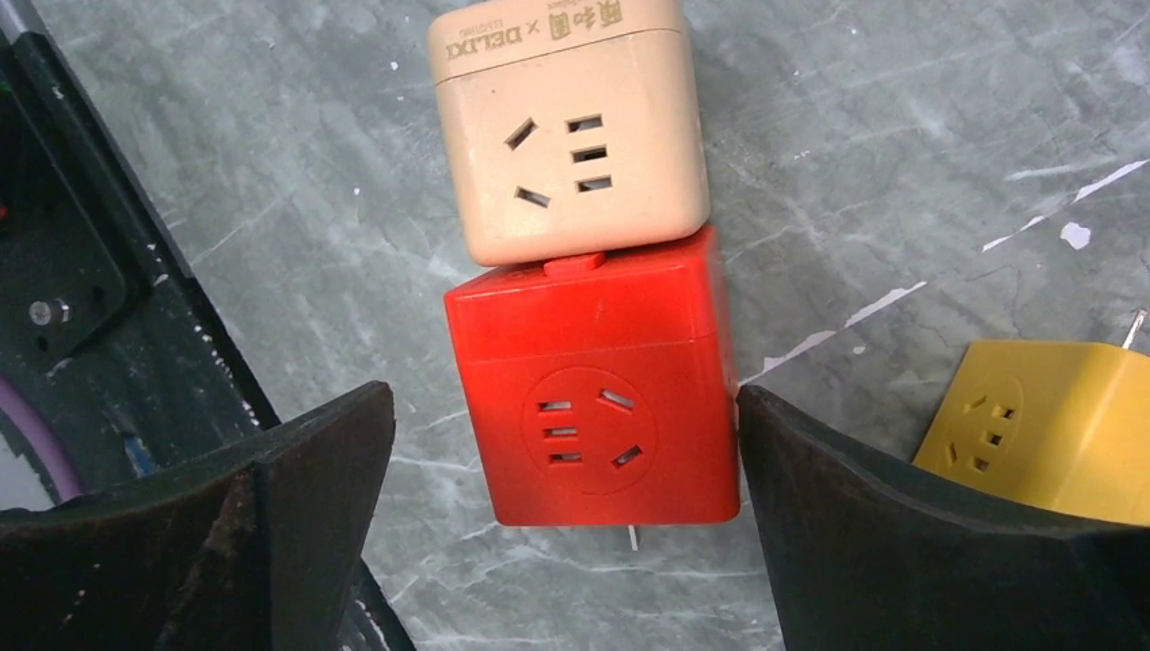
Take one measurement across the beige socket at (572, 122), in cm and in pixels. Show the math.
True span ≈ 5.6 cm
Opposite edges: (445, 139), (698, 106)
Span in pixels = √((698 − 445)² + (139 − 106)²) = 255 px
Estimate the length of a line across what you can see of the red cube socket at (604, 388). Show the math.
True span ≈ 6.1 cm
Opposite edges: (577, 256), (633, 523)
Span in pixels = √((633 − 577)² + (523 − 256)²) = 273 px
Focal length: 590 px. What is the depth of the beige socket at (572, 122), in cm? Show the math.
Distance = focal length × true span / span in pixels = 590 × 5.6 / 255 = 13.0 cm
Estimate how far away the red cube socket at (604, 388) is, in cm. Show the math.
Distance = focal length × true span / span in pixels = 590 × 6.1 / 273 = 13.2 cm
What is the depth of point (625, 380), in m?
0.124
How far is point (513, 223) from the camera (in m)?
0.132
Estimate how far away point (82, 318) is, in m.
0.238
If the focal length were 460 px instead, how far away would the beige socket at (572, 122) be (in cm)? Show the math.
Distance = focal length × true span / span in pixels = 460 × 5.6 / 255 = 10.1 cm
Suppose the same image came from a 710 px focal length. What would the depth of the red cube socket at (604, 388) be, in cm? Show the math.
Distance = focal length × true span / span in pixels = 710 × 6.1 / 273 = 15.9 cm
